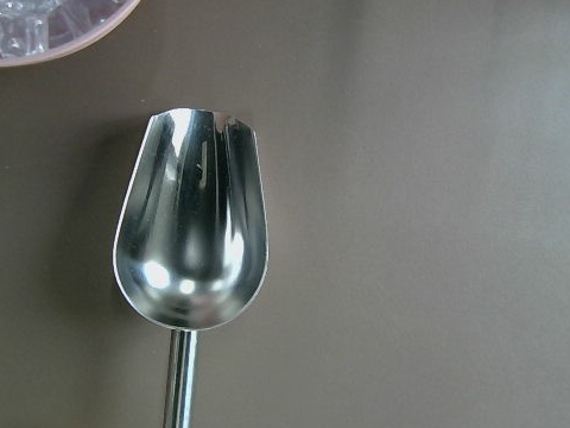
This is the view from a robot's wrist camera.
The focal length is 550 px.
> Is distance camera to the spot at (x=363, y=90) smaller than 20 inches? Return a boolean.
true
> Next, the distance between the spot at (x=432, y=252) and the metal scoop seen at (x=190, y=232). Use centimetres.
Straight line: 18.6 centimetres.
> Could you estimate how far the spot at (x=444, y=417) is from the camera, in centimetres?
Maybe 43.3 centimetres.
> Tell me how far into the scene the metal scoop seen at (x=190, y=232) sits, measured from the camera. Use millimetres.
It's 367 millimetres away.
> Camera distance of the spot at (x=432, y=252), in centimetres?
Estimated at 42.2 centimetres.
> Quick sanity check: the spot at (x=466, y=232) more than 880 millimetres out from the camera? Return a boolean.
false
